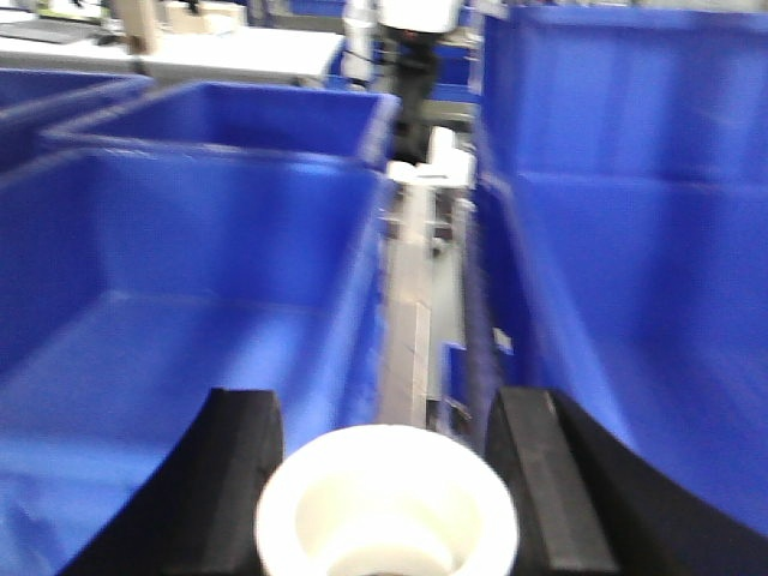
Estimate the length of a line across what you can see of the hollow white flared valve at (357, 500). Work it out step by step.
Real span ≈ 3.6 cm
Edge pixels: (259, 500), (511, 500)
Apparent span = 511 - 259 = 252 px
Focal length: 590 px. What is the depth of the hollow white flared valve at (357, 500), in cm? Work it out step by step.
Distance = focal length × real span / apparent span = 590 × 3.6 / 252 = 8.4 cm
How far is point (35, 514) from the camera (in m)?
0.26
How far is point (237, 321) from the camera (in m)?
0.61
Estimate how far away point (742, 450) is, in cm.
48.2
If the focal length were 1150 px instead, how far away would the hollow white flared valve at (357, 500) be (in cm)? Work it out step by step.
Distance = focal length × real span / apparent span = 1150 × 3.6 / 252 = 16.4 cm
